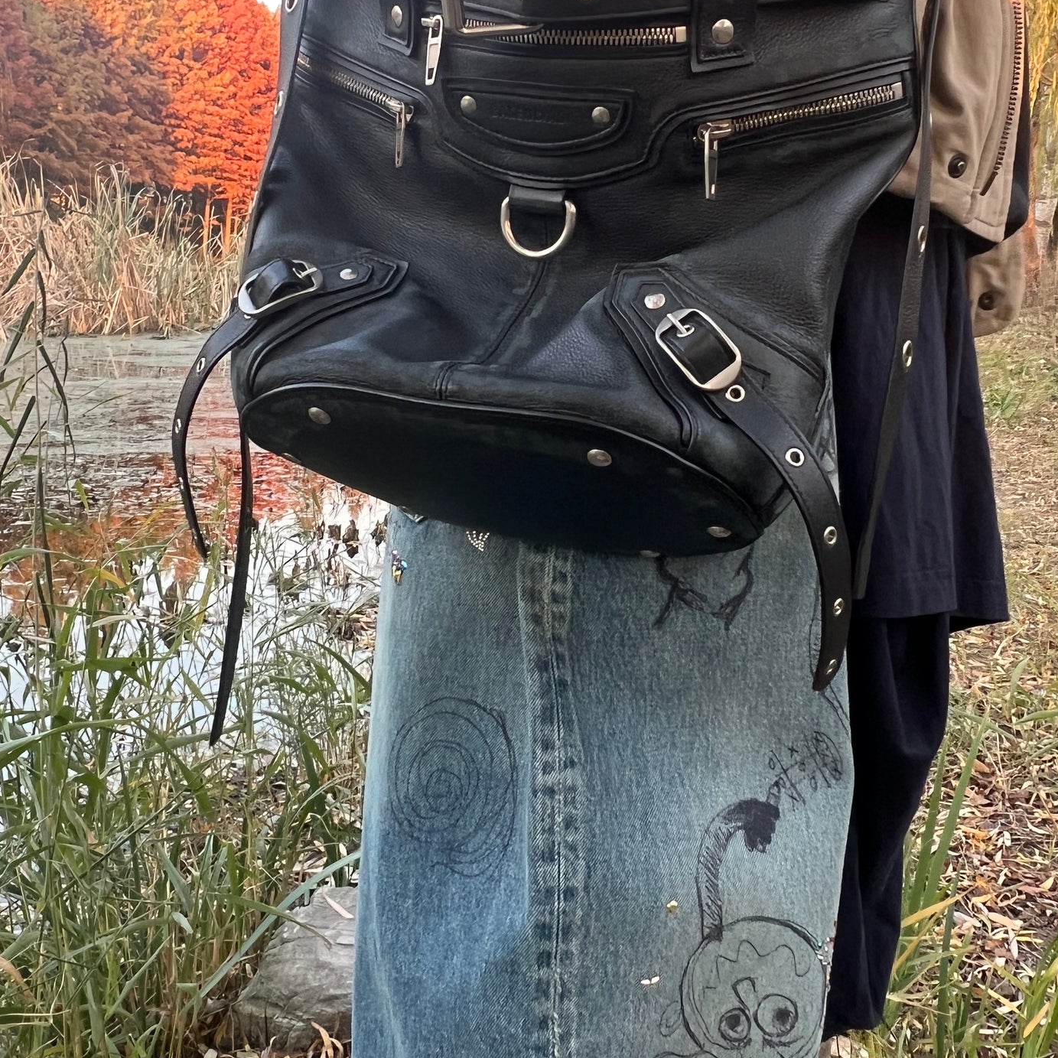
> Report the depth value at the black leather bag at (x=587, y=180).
766 millimetres
